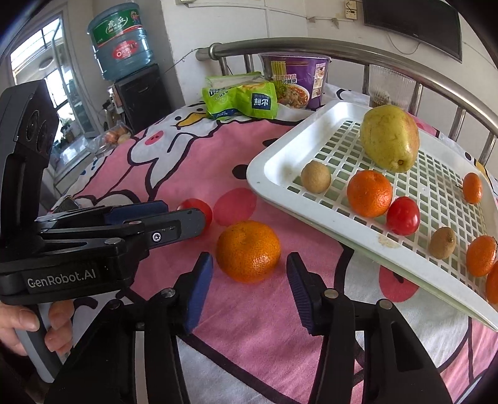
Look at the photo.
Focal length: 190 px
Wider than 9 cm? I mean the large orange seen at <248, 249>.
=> No.
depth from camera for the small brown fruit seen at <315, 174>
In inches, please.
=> 5.4 in.
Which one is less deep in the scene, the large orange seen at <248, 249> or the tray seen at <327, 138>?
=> The large orange.
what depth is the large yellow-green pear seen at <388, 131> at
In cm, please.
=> 12.9 cm.
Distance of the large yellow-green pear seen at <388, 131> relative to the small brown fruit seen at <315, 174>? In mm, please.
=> 89 mm.
